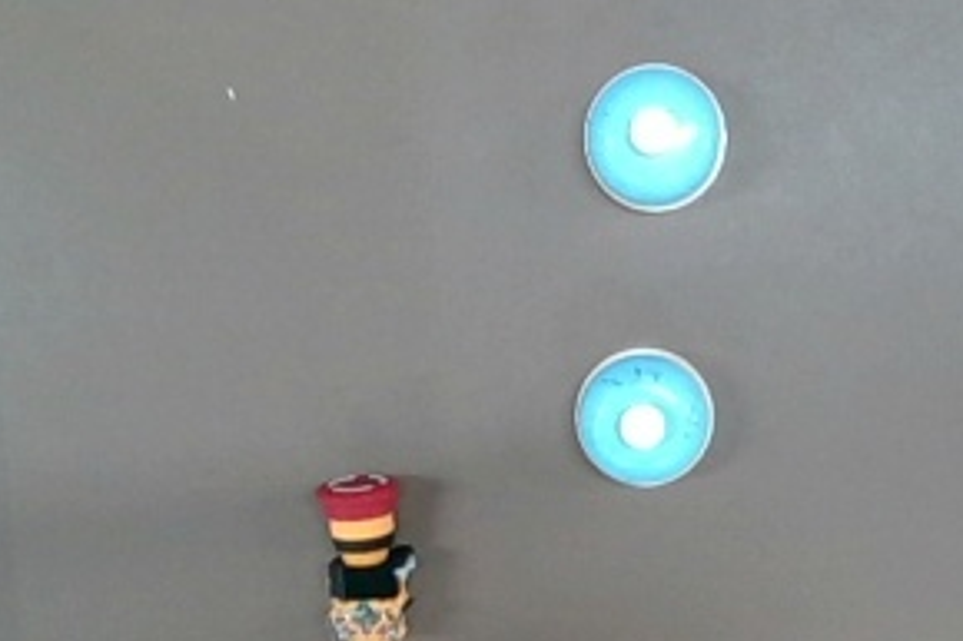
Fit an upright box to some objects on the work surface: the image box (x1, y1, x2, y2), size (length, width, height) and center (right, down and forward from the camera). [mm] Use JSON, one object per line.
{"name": "light blue round cup", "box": [584, 63, 727, 213], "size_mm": [60, 58, 36], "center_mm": [77, -78, 575]}
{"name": "light blue round cup", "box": [574, 349, 714, 488], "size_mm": [60, 56, 37], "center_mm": [74, 44, 581]}

